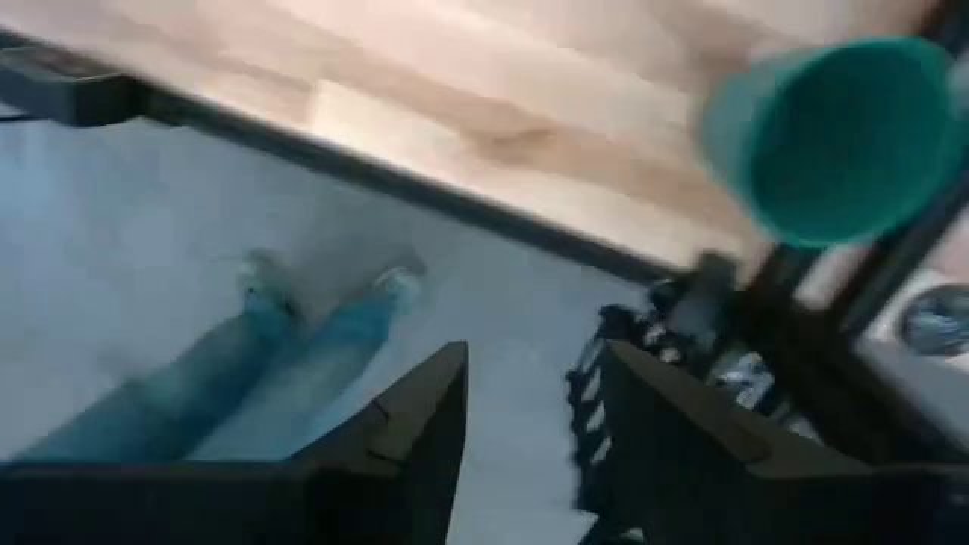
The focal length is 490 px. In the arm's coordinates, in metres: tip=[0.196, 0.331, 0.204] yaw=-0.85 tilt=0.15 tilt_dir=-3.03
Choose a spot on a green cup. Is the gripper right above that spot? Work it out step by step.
Green cup: pixel (825, 140)
Spot straight below the gripper: (535, 145)
Error right in the picture ≈ 0.160 m
Error up in the picture ≈ 0.009 m
Picture right, in the arm's axes = (cos(yaw), sin(yaw)) = (cos(-0.85), sin(-0.85)) = (0.660, -0.751)
Picture up, in the arm's axes = (-sin(yaw), cos(yaw)) = (0.751, 0.660)
Move = error right × picture right + error up × picture up = 0.160 × (0.660, -0.751) + 0.009 × (0.751, 0.660) = (0.112, -0.114) m
Target = tip + move = (0.196, 0.331) + (0.112, -0.114) = (0.308, 0.217) m
Length of the move = √(0.112² + (-0.114)²) = 0.160 m
Lined up (within 0.02 m)? 0.160 ≥ 0.02, so no
